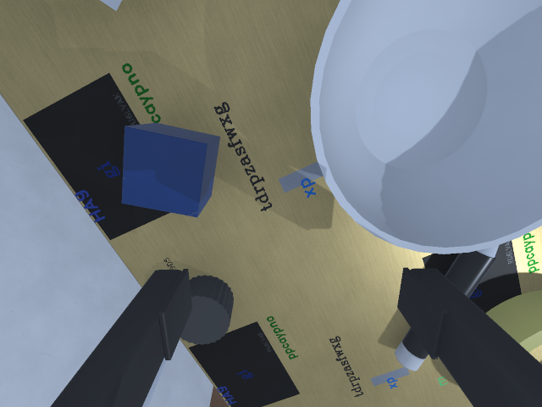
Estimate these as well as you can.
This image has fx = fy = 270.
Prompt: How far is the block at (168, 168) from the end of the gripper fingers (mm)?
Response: 74

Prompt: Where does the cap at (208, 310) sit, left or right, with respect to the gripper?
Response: left

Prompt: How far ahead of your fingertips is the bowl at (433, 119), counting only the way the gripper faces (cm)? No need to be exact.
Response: 3

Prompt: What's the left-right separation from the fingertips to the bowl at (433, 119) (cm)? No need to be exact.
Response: 7 right

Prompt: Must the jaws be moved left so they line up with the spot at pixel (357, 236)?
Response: No.

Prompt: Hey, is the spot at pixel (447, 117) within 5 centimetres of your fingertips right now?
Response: No.

